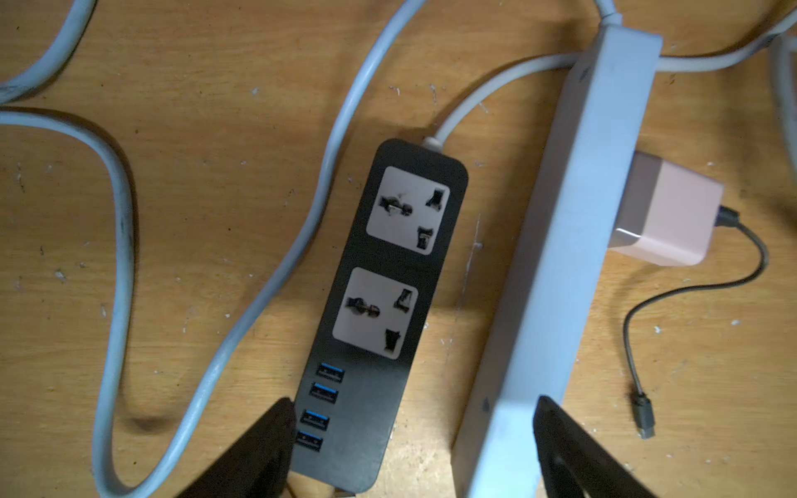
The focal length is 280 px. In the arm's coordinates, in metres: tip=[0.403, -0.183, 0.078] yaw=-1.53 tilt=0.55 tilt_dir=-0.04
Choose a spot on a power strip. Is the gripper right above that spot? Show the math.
Power strip: at (355, 376)
Spot straight below the gripper: (404, 370)
Error right in the picture: about -0.024 m
Error up in the picture: about -0.002 m
Picture right, in the arm's axes = (cos(yaw), sin(yaw)) = (cos(-1.53), sin(-1.53)) = (0.041, -0.999)
Picture up, in the arm's axes = (-sin(yaw), cos(yaw)) = (0.999, 0.041)
Move = error right * picture right + error up * picture up = -0.024 * (0.041, -0.999) + (-0.002) * (0.999, 0.041) = (-0.003, 0.024) m
Target = tip + move = (0.403, -0.183) + (-0.003, 0.024) = (0.400, -0.159) m
Length of the move = sqrt((-0.003)^2 + 0.024^2) = 0.024 m
Lined up (within 0.02 m)? 0.024 >= 0.02, so no
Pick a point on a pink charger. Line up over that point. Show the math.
Pink charger: at (671, 201)
Spot straight below the gripper: (404, 370)
Error right in the picture: about 0.123 m
Error up in the picture: about 0.073 m
Picture right, in the arm's axes = (cos(yaw), sin(yaw)) = (cos(-1.53), sin(-1.53)) = (0.041, -0.999)
Picture up, in the arm's axes = (-sin(yaw), cos(yaw)) = (0.999, 0.041)
Move = error right * picture right + error up * picture up = 0.123 * (0.041, -0.999) + 0.073 * (0.999, 0.041) = (0.078, -0.120) m
Target = tip + move = (0.403, -0.183) + (0.078, -0.120) = (0.481, -0.303) m
Length of the move = sqrt(0.078^2 + (-0.120)^2) = 0.143 m
Lined up before the move (within 0.02 m)? 0.143 >= 0.02, so no
